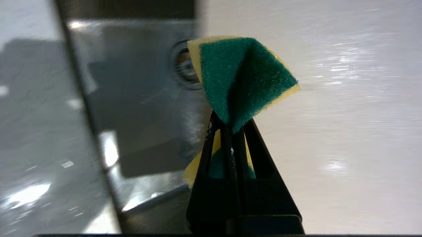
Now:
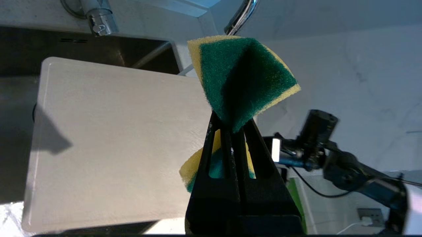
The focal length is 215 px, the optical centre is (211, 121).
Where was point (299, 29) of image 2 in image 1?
out of view
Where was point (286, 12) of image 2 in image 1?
out of view
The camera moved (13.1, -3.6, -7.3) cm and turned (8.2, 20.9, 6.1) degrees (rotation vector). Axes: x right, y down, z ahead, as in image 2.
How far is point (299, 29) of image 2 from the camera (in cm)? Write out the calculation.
In image 1: out of view, so can't triangulate
Depth ~ 53.3 cm
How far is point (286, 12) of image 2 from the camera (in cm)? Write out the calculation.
In image 1: out of view, so can't triangulate
Depth ~ 54.4 cm
